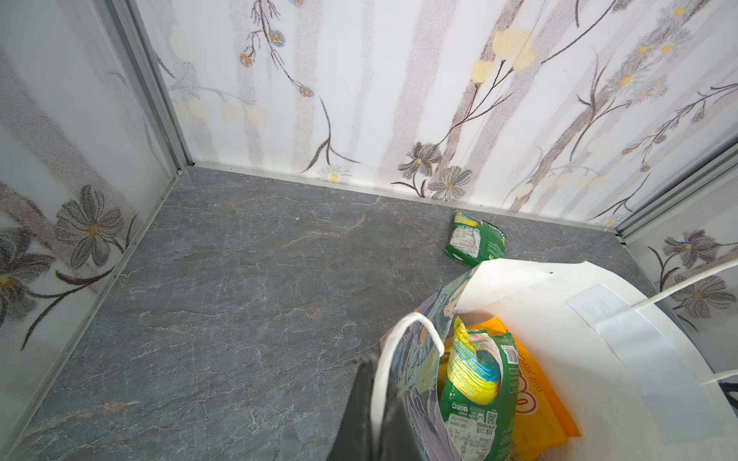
To grasp the green packet at pixel 475,245, the gripper must open about 12 cm.
Of the green packet at pixel 475,245 and the yellow-orange snack packet at pixel 544,428, the more remote from the camera is the green packet.
